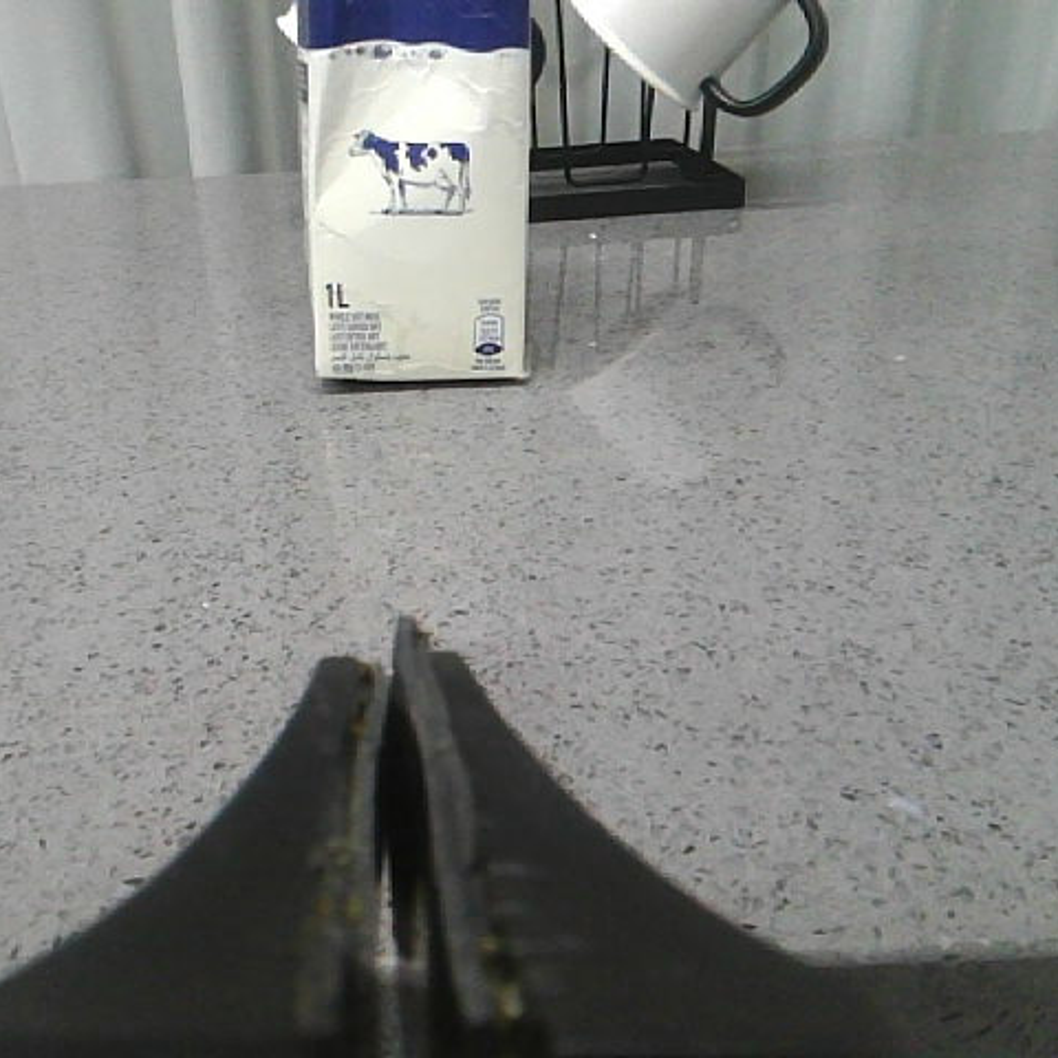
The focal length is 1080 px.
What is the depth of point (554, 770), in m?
0.21
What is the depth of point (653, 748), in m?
0.21
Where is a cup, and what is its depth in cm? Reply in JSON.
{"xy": [677, 42], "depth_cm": 52.5}
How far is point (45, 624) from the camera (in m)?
0.27
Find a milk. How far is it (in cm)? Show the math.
Pixel: (413, 126)
Edge pixels: (305, 190), (527, 190)
Size in pixels = 527 - 305 = 222 px
Actual size ≈ 7.3 cm
Distance = focal length · actual size / size in pixels = 1080 · 7.3 / 222 = 35.5 cm
